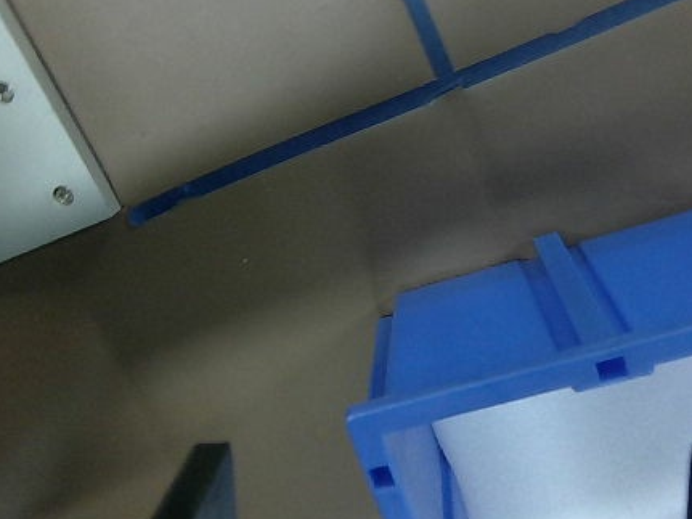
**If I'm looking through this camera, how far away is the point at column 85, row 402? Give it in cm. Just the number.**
45.6

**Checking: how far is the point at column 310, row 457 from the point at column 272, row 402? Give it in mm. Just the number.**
42

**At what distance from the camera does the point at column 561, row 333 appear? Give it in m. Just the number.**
0.302

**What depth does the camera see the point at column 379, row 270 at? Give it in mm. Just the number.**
410

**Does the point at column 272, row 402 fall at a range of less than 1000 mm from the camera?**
yes

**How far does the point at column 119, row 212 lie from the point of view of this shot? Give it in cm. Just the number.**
41.3

